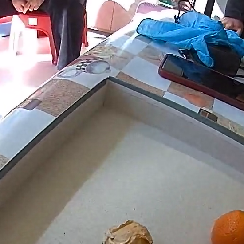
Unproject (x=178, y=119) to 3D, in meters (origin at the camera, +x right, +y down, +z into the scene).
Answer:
(0.053, -0.004, 0.256)

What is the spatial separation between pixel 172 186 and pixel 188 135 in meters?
0.063

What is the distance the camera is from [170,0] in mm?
1199

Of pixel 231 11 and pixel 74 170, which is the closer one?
pixel 74 170

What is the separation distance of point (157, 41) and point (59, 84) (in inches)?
9.54

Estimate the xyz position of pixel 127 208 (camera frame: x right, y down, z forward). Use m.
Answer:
(0.004, 0.062, 0.189)

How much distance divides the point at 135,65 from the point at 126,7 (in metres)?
1.448

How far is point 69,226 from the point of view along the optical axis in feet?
0.550

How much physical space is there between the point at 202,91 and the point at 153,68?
74 millimetres

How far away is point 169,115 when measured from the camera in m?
0.259

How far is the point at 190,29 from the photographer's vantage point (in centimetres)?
43.5

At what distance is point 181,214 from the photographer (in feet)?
0.640

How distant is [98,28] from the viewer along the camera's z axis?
1.853 meters

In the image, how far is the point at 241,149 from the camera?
240mm

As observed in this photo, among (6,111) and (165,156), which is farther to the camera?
(6,111)

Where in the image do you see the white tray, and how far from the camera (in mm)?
[145, 164], 230 mm

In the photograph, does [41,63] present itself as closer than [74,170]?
No

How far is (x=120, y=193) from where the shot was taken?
19.8 cm
